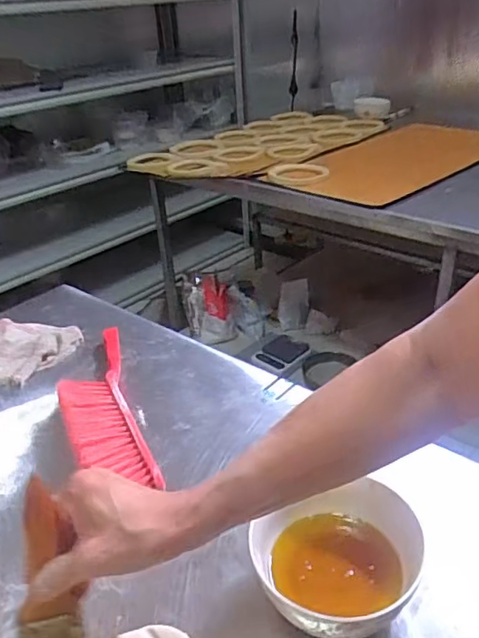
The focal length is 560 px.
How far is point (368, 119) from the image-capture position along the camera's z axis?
224.9 cm

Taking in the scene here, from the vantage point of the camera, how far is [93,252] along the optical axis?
104.79 inches

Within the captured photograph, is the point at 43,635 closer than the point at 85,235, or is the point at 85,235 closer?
the point at 43,635

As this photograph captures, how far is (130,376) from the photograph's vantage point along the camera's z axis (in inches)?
32.59

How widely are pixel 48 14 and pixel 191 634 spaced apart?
8.507ft

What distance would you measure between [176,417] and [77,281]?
6.834ft

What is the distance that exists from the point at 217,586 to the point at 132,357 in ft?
1.410

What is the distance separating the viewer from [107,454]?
0.633 metres

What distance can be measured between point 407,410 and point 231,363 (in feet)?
1.621

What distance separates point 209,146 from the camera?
6.539 feet

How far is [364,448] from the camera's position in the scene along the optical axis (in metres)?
0.391

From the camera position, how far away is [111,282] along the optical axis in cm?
281.8

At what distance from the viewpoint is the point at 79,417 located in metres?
0.686

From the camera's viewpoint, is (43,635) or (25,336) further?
(25,336)

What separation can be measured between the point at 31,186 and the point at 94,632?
2.181m

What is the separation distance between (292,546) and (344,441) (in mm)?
197

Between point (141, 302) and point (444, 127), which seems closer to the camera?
point (444, 127)

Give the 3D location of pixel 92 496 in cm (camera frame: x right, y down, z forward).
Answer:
(-10.2, 12.3, 39.0)

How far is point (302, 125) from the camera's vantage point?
221.0 centimetres

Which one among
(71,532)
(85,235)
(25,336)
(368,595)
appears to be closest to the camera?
(71,532)

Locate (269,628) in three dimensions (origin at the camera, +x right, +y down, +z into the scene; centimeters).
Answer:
(2.7, 27.8, 49.9)

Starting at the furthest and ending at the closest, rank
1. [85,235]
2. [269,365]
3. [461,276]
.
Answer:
[85,235] > [269,365] > [461,276]

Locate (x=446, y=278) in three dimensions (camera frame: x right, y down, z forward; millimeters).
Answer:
(498, -97, 1318)
